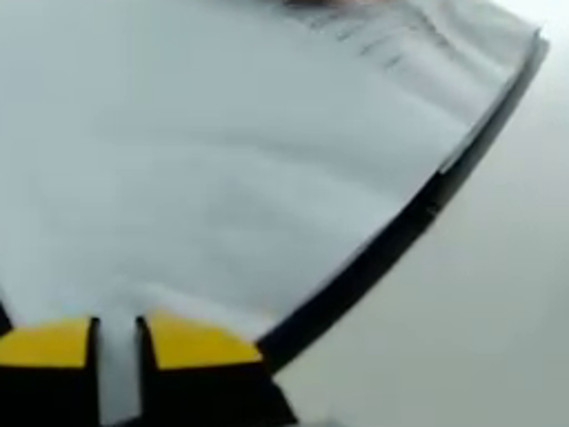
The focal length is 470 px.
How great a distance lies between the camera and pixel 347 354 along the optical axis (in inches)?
5.36

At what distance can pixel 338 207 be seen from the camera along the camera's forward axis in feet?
0.545

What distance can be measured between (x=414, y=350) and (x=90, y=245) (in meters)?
0.109

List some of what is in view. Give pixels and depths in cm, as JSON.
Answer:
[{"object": "blank turned page", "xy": [141, 130], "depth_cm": 17.8}]

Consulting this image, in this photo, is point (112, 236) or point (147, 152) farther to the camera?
point (147, 152)

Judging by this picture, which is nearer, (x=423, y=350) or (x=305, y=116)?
(x=423, y=350)

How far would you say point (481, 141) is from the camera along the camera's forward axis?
218 mm

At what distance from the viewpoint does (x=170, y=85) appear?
20.1cm

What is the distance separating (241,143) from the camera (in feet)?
0.592

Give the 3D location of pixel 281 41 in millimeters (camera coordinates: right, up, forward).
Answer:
(1, 89, 236)

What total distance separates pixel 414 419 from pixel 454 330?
3.4 cm

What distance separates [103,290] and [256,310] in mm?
46

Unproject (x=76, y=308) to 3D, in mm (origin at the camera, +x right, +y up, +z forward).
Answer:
(-58, -30, 125)

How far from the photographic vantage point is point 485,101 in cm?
22.2

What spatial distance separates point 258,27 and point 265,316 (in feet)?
0.551

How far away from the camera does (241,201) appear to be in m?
0.162

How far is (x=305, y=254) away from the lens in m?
0.152

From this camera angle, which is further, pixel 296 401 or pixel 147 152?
pixel 147 152
